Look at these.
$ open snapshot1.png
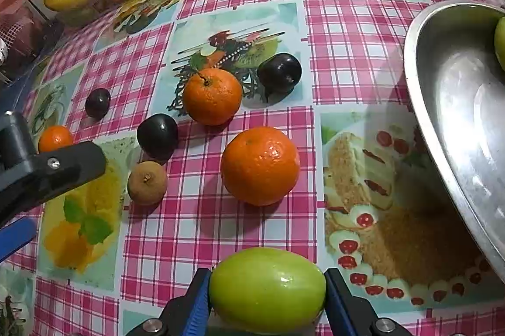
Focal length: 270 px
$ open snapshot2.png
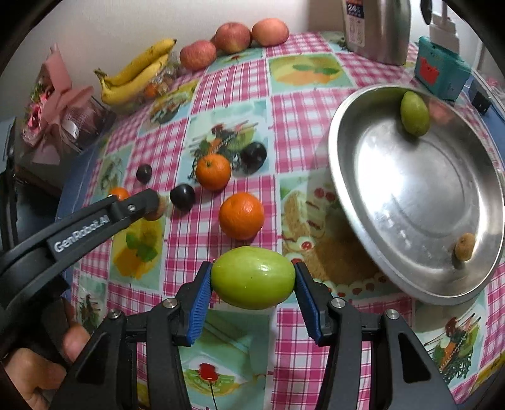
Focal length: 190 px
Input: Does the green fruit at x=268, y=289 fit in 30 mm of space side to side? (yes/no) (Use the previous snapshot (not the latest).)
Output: No.
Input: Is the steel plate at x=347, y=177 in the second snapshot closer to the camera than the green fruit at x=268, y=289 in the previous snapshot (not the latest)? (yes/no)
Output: No.
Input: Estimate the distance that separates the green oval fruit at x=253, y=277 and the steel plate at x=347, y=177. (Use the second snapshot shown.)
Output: About 114 mm.
